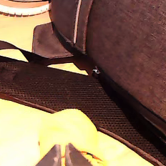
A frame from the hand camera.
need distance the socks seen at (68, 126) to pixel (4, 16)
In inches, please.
11.4 inches
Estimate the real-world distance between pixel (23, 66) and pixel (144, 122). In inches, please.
7.3 inches
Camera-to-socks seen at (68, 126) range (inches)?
13.8 inches
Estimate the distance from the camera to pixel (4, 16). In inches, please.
21.9 inches
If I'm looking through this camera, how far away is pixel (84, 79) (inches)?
17.4 inches
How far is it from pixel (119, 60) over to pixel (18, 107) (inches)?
5.7 inches
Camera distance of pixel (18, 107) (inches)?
16.3 inches
